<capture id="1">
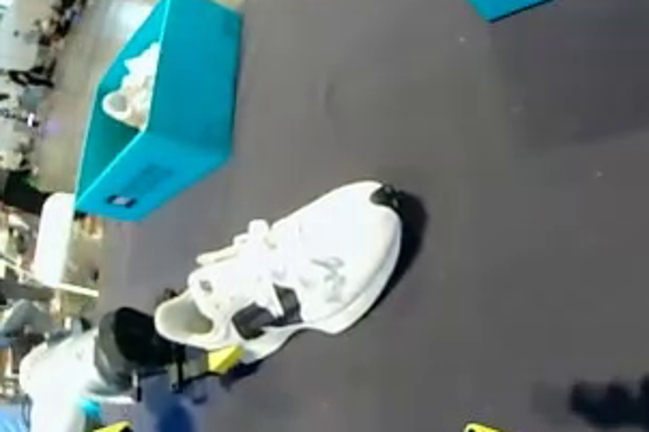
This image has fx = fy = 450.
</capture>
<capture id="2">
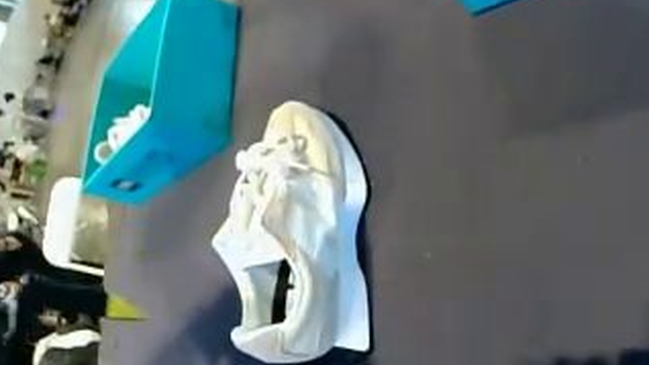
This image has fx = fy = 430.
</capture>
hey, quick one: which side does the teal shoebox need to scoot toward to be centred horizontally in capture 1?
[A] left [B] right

[B] right

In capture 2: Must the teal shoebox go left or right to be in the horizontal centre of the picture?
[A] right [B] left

[A] right

